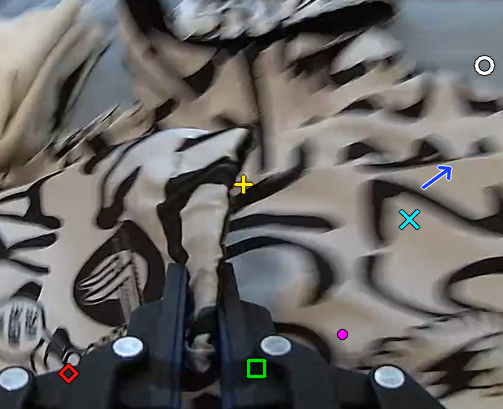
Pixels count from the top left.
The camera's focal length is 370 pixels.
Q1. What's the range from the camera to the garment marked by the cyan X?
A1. 24.1 cm

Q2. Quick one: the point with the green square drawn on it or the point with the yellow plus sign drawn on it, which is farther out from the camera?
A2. the point with the yellow plus sign drawn on it

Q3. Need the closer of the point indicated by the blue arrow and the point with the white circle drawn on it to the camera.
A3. the point indicated by the blue arrow

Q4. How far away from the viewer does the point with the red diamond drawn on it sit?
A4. 6.6 cm

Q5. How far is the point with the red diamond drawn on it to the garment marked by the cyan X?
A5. 23.0 cm

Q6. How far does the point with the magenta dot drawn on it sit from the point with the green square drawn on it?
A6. 14.2 cm

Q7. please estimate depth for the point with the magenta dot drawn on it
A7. 20.1 cm

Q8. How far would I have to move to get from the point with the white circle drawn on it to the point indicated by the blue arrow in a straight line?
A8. 15.4 cm

